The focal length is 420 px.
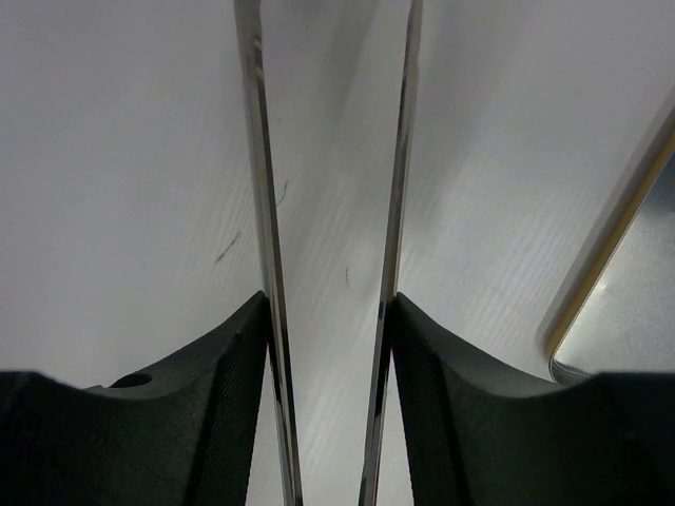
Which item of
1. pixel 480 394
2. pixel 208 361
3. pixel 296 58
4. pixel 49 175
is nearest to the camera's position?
pixel 480 394

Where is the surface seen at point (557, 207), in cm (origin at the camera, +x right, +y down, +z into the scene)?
(10.3, -2.3, 19.4)

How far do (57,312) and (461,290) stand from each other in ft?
0.781

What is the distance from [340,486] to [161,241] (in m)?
0.199

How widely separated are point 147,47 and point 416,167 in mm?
135

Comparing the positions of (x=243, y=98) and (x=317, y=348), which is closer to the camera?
(x=243, y=98)

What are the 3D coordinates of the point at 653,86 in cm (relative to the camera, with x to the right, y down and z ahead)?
(13.2, -7.0, 17.1)

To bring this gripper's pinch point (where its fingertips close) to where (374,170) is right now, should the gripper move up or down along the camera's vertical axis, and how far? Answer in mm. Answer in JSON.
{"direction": "up", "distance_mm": 59}

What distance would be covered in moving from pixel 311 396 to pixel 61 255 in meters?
0.167

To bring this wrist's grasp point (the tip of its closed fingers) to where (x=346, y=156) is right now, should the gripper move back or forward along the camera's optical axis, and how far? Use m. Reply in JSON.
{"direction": "forward", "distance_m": 0.046}

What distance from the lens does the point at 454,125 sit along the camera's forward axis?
186 millimetres

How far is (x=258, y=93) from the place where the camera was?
0.189 metres

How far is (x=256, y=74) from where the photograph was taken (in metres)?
0.186

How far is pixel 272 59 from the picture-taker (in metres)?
0.183

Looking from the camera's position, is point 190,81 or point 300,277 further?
point 300,277

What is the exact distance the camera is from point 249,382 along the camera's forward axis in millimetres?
109

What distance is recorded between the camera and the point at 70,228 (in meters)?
0.226

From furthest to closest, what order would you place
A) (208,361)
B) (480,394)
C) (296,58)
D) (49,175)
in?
(49,175), (296,58), (208,361), (480,394)

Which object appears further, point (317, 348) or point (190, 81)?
point (317, 348)

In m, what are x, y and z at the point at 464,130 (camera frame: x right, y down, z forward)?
(0.057, -0.056, 0.186)

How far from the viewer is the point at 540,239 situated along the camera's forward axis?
0.659 ft

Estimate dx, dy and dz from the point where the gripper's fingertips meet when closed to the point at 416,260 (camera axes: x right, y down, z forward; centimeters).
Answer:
(4.3, -1.5, 6.3)

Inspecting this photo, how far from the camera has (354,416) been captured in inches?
10.02

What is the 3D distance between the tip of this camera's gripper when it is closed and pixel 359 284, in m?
0.072

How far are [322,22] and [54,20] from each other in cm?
12.3

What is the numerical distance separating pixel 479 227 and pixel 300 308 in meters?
0.103

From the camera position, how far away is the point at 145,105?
19.6 centimetres
